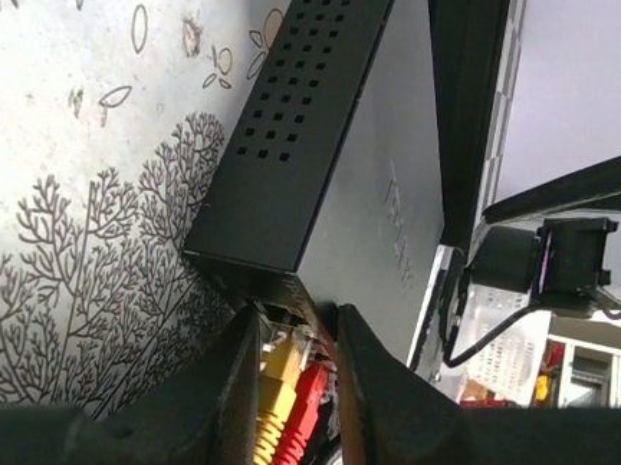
Question: how far between point (x=355, y=319) and point (x=585, y=329)
Measure in millimetres. A rough figure will do. Write numbers in words.
Answer: Four thousand six hundred fifty millimetres.

Question: Say the depth of point (x=355, y=319). Measure in millimetres. A rough figure will do. Write numbers in words.
Answer: One hundred thirty-two millimetres.

Question: How far does the camera sit from point (x=585, y=329) (millimetres)? A rough figure will do. Write numbers in words.
Answer: Four thousand three hundred eighteen millimetres.

Question: Compute the norm of the vector from point (x=125, y=270) to point (x=511, y=346). Measure in millimetres. A rough figure will do. Write numbers in words.
Answer: Nine hundred thirty-five millimetres.

Question: Please report the distance between the lens and point (x=511, y=346). Measure in millimetres. A rough figure will do. Write numbers in words.
Answer: Nine hundred sixty-one millimetres.

